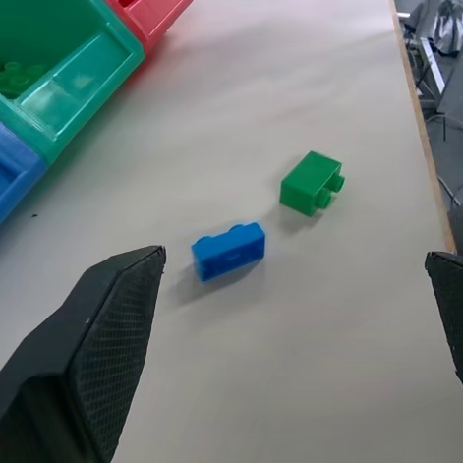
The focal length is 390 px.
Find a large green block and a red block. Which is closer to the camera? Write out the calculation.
Large green block: pixel (311, 182), depth ≈ 19.4 cm
Red block: pixel (148, 19), depth ≈ 26.7 cm
Compare the depths: 19.4 < 26.7
Closer: large green block
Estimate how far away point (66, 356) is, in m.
0.057
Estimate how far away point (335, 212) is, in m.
0.198
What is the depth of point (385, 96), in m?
0.275
